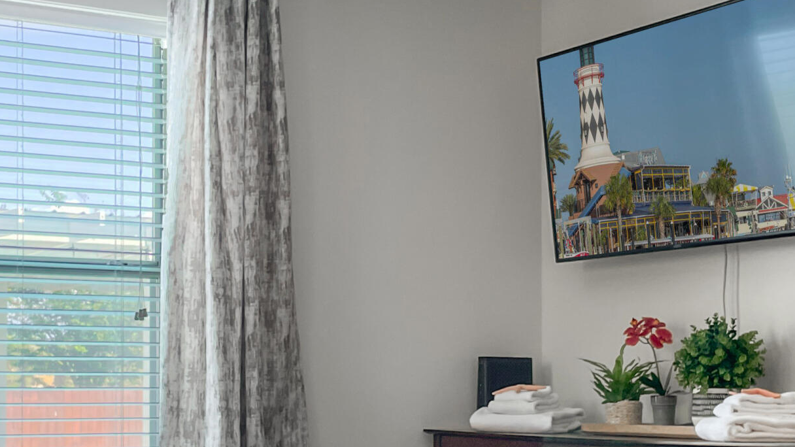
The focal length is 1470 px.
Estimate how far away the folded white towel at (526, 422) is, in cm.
457.0
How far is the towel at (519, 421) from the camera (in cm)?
457.0
